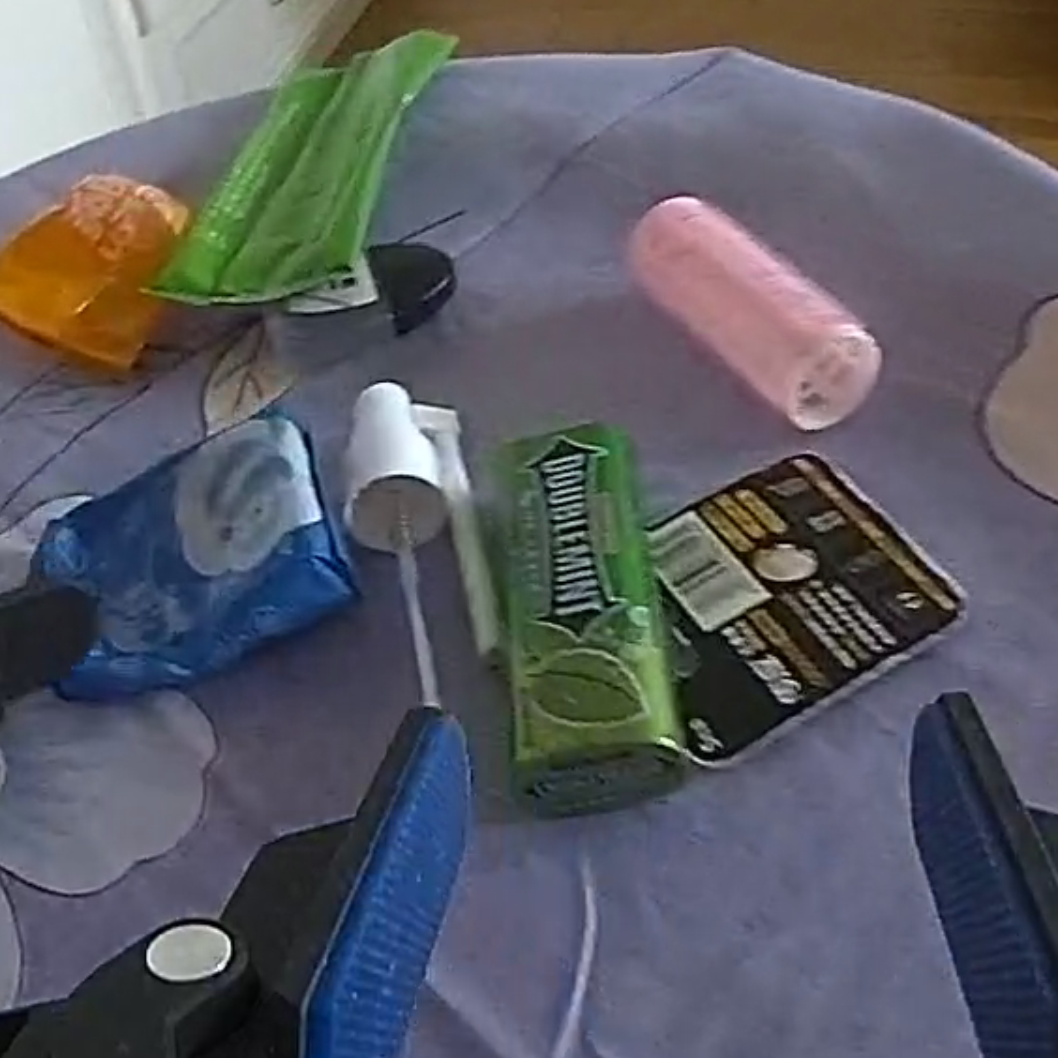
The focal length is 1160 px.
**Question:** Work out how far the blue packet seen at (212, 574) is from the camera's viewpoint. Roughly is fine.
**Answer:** 219 mm.

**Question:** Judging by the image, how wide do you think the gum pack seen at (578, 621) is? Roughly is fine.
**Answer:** 30 mm.

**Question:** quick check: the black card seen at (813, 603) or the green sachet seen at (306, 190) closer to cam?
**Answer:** The black card.

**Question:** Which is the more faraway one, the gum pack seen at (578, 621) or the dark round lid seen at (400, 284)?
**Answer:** The dark round lid.

